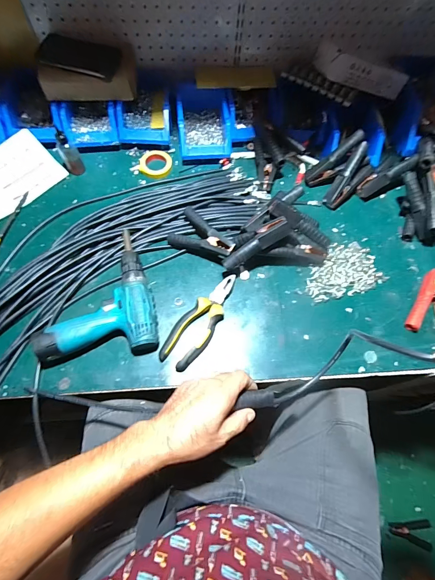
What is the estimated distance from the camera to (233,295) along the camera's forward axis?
58.4 centimetres

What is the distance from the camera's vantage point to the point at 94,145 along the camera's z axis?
690mm

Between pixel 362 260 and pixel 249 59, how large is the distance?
0.547m

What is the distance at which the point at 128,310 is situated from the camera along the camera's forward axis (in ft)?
1.691

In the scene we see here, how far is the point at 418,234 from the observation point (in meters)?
0.642

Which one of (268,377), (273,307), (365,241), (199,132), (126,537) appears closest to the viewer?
(126,537)

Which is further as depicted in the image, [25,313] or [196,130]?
[196,130]

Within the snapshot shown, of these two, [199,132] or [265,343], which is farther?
[199,132]

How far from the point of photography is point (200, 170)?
0.709 metres

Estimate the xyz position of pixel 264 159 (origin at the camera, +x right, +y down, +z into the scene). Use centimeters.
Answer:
(10.6, -29.2, 68.1)

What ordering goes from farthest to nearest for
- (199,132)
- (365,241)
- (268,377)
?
(199,132), (365,241), (268,377)

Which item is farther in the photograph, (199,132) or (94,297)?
(199,132)

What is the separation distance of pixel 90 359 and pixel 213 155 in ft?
1.652

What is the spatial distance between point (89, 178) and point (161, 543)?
0.682 m

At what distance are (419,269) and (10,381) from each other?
2.578 feet

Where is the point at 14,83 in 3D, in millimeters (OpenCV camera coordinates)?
(-470, -479, 706)

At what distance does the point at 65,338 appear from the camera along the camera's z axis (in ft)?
1.605

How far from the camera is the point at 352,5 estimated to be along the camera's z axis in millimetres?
641

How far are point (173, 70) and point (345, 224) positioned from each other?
55.3cm

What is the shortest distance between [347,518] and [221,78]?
3.060ft

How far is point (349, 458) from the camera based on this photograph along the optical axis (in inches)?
19.31

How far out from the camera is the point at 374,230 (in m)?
0.657

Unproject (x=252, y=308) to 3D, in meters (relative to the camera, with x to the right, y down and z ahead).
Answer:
(0.066, 0.036, 0.575)
